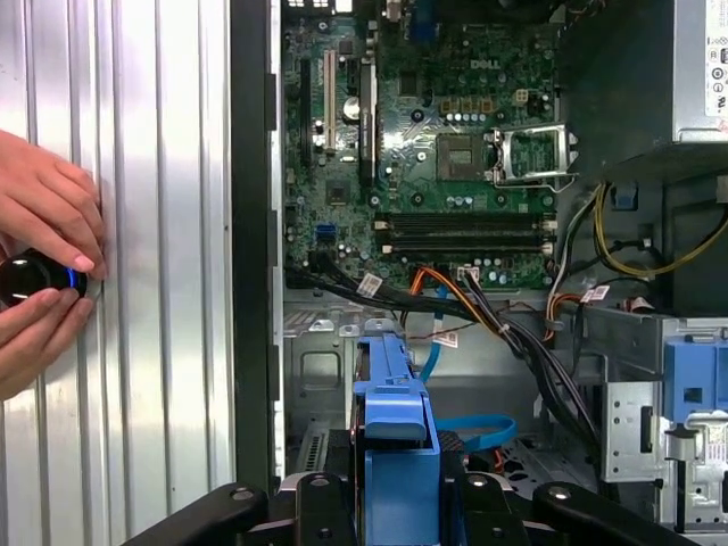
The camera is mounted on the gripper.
Input: Is the surface at (451, 221) or the surface at (605, 352) the nearer one?
Output: The surface at (605, 352).
Input: distance camera the surface at (82, 420)
Output: Approximately 427 millimeters.
Input: Camera distance of the black knob near (34, 279)?
Output: Approximately 370 millimeters.
